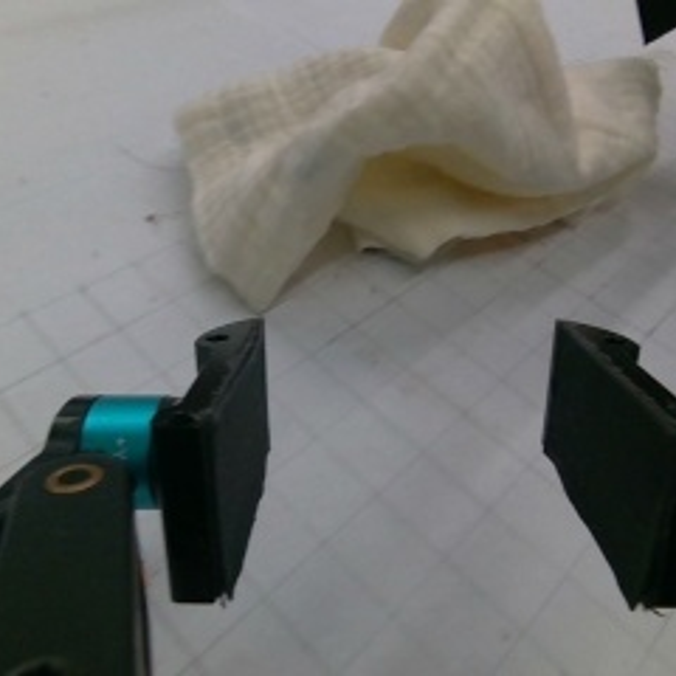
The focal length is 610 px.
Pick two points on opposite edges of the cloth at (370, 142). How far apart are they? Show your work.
True size: about 19.1 cm
Endpoints: (193, 196), (647, 60)
Size in pixels = sqrt((647 - 193)^2 + (196 - 60)^2) = 474 px
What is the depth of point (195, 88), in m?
0.31
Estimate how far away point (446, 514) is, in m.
0.16
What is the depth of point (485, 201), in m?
0.23
